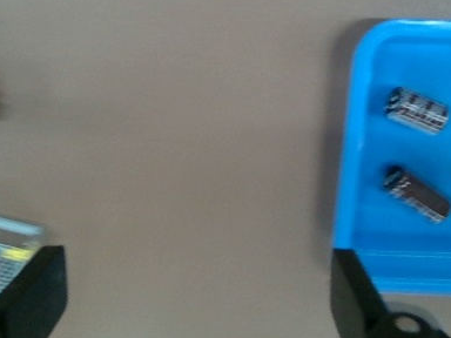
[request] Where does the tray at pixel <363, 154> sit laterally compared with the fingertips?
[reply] 14.1 cm right
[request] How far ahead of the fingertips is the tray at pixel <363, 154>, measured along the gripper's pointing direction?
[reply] 27.2 cm
